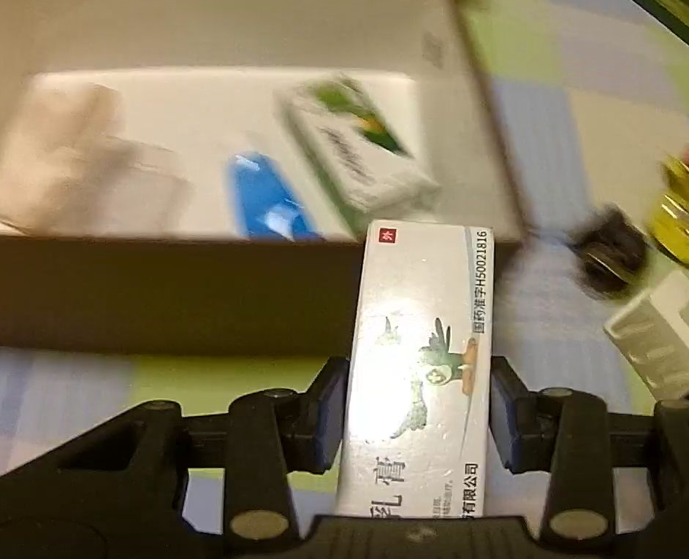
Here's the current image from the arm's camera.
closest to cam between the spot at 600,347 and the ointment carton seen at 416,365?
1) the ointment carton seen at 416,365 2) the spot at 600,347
1
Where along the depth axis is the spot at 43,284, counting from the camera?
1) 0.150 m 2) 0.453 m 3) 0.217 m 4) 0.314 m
3
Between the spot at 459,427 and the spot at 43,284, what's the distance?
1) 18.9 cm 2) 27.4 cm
1
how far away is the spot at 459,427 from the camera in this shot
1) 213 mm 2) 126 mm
2
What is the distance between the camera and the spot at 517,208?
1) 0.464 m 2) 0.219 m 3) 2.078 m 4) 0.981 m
2
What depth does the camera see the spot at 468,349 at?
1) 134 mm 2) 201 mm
1
